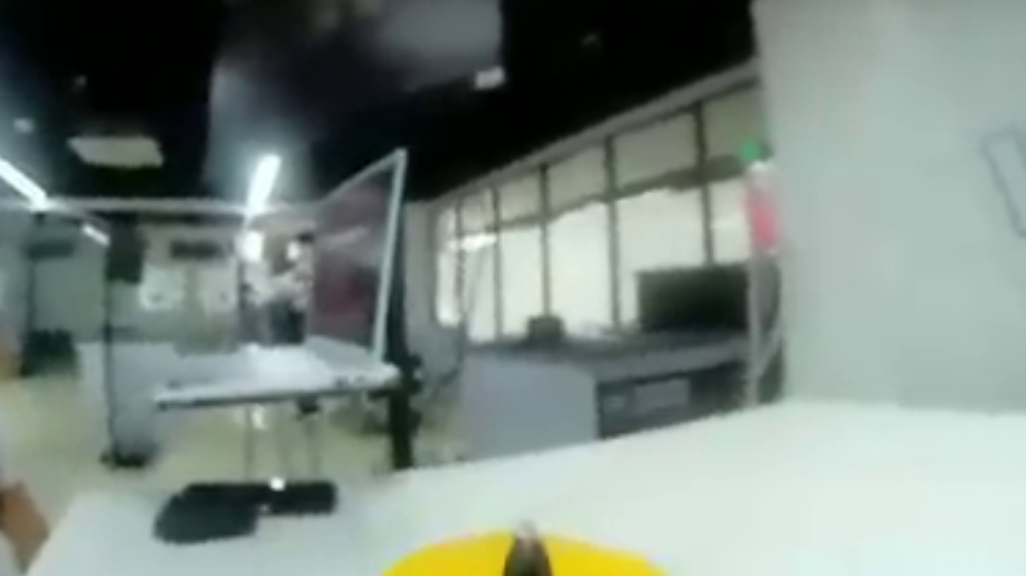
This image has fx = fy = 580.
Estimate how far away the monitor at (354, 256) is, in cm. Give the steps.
Physical size ≈ 22.5 cm
Endpoints: (346, 343), (362, 171)
Apparent size = √((362 - 346)² + (343 - 171)²) = 173 px
Depth = focal length · physical size / apparent size = 580 · 22.5 / 173 = 75.4 cm
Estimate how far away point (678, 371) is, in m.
2.496
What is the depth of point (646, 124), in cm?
409.6
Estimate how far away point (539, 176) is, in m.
4.998
